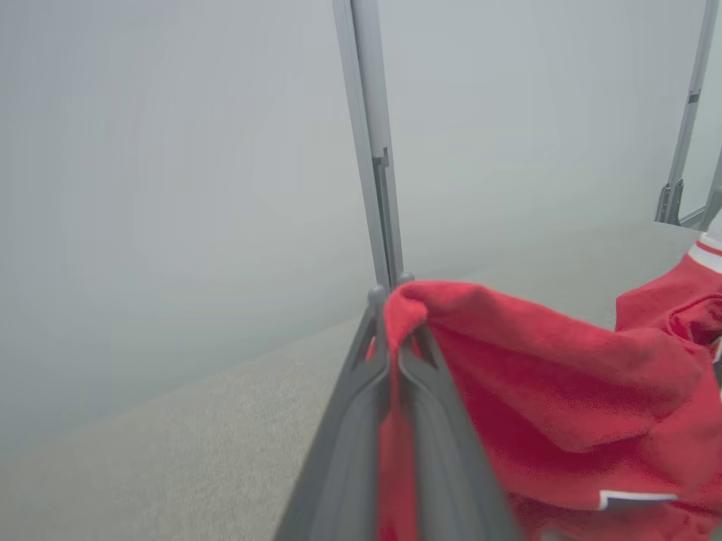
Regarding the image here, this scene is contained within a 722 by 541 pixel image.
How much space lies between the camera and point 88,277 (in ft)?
1.78

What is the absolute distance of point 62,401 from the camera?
57.9 cm

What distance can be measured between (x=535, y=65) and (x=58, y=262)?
2.887 feet

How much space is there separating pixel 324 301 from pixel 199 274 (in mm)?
222

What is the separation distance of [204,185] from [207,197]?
1.6 cm

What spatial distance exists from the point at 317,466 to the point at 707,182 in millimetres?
1424

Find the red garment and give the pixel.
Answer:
(565,390)

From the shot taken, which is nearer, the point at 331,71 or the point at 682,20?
the point at 331,71

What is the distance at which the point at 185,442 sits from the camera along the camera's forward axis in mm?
317

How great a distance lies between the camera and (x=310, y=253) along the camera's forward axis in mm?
672

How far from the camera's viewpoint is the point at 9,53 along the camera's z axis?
1.424ft

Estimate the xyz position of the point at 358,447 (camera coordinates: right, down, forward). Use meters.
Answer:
(0.000, 0.031, 0.064)

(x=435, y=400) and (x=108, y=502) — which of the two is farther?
(x=108, y=502)

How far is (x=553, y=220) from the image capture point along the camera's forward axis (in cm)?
90.7

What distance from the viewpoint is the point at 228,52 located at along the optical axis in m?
0.52

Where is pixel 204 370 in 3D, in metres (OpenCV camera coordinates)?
(-0.268, 0.174, 0.657)

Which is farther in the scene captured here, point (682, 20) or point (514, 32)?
point (682, 20)

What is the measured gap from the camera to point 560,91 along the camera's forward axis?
770 millimetres

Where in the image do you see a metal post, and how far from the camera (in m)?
[372,142], 0.659 m
